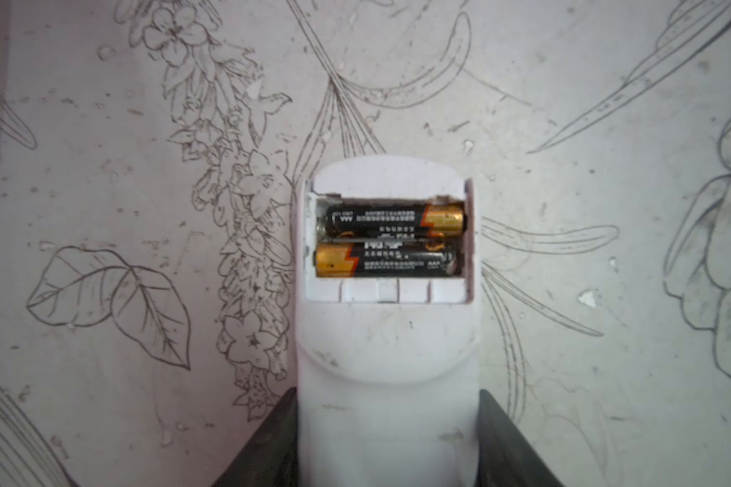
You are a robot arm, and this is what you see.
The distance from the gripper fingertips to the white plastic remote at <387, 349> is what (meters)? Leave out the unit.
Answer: 0.027
